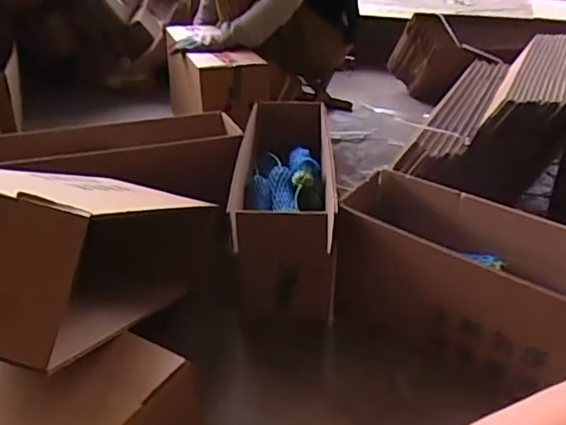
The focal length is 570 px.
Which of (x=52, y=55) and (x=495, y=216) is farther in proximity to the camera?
(x=52, y=55)

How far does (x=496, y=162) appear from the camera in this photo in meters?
1.09

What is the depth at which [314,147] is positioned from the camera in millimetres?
1211

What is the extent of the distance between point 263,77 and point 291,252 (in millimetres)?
614

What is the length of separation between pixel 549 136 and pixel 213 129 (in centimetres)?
65.3

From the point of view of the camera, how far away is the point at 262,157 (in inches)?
44.31

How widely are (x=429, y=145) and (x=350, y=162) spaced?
44.9 centimetres

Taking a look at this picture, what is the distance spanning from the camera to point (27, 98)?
5.634 feet

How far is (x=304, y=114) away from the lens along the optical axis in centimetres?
120.3

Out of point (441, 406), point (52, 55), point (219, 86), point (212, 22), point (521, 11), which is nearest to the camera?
point (441, 406)

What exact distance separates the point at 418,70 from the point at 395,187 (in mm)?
838

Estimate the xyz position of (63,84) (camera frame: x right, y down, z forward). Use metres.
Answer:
(-0.668, -0.389, 1.731)

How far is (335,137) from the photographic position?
158.1cm

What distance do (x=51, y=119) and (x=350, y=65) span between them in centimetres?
91.7

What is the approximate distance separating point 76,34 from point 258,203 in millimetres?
1042

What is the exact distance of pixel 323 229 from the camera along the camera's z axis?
2.819 feet

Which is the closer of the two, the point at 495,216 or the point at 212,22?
the point at 495,216

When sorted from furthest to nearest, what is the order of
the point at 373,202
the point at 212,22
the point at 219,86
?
the point at 212,22, the point at 219,86, the point at 373,202

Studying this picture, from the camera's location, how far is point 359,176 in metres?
1.39

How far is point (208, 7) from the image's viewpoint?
1.58m

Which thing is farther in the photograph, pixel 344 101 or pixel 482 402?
pixel 344 101

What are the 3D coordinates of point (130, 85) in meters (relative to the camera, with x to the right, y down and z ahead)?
(-0.465, -0.388, 1.736)

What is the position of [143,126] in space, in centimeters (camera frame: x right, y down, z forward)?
(-28.0, -17.2, 114.2)
